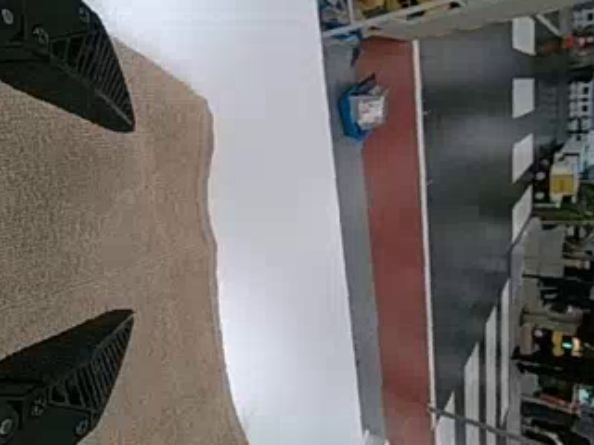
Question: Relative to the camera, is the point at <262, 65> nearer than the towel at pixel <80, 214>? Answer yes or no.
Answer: no

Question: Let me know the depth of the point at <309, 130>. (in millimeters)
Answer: The point at <309, 130> sits about 392 millimeters away.

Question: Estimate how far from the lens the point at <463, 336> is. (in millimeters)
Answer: Maybe 3988 millimeters.

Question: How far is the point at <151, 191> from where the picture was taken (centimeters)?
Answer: Around 25.7 centimeters.

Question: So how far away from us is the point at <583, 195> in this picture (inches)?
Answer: It's 296.5 inches away.

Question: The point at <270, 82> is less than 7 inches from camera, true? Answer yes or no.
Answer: no

